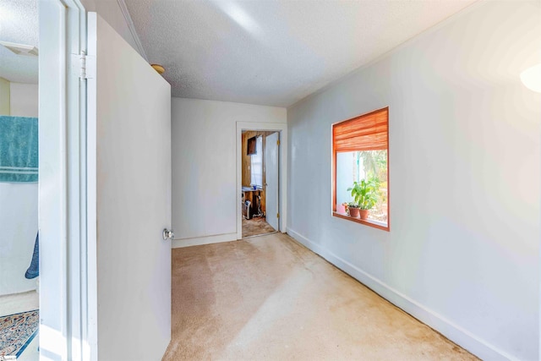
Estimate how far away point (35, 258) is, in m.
1.10
